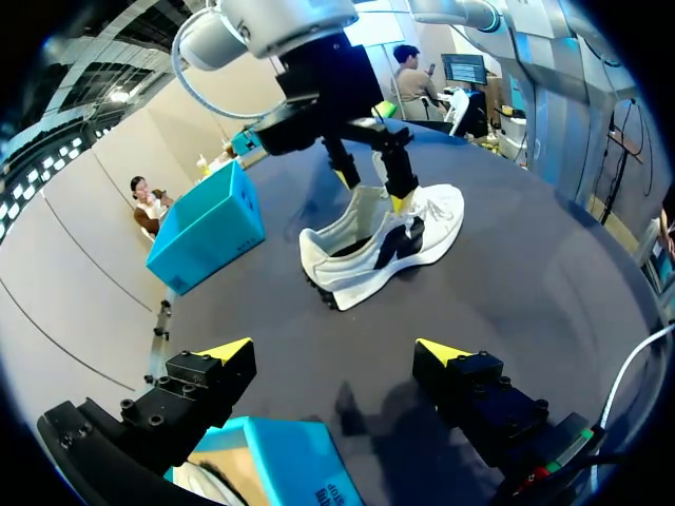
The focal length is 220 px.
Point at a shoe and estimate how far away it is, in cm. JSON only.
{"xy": [350, 258], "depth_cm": 27.4}
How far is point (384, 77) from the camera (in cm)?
167.3
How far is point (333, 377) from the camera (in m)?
0.262
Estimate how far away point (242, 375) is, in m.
0.088
